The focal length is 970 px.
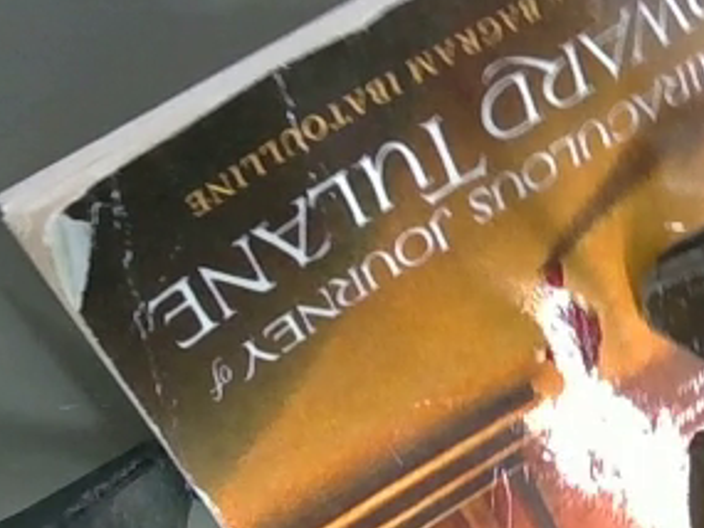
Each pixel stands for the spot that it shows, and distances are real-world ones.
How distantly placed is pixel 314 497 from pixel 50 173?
5.8 centimetres

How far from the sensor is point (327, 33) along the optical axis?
0.426 feet

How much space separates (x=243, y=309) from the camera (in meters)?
0.128

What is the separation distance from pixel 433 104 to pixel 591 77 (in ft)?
0.084

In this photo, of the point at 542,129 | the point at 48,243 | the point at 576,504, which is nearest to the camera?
the point at 48,243

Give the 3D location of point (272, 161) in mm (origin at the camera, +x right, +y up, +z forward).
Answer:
(-10, 13, 125)

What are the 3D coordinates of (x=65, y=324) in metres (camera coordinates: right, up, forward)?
(-0.041, -0.009, 0.141)

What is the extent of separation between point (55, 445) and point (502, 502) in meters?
0.070

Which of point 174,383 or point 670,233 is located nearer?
point 174,383

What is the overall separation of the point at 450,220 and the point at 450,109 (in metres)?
0.015

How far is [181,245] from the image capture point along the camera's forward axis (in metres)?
0.123

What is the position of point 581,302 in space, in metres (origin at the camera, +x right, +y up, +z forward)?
(0.036, -0.006, 0.150)

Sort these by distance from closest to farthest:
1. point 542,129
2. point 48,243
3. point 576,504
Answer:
1. point 48,243
2. point 542,129
3. point 576,504

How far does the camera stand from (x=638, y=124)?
145 millimetres

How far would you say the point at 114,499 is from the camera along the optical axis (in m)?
0.119

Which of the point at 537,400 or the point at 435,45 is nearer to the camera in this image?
the point at 435,45

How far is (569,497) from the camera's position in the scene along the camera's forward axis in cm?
15.9

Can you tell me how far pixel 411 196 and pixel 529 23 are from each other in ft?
0.095

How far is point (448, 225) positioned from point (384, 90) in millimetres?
22

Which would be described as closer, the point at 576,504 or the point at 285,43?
the point at 285,43

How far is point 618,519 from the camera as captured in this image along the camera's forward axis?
0.165 m

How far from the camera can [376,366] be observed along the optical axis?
0.138m

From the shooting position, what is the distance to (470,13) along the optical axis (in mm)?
131
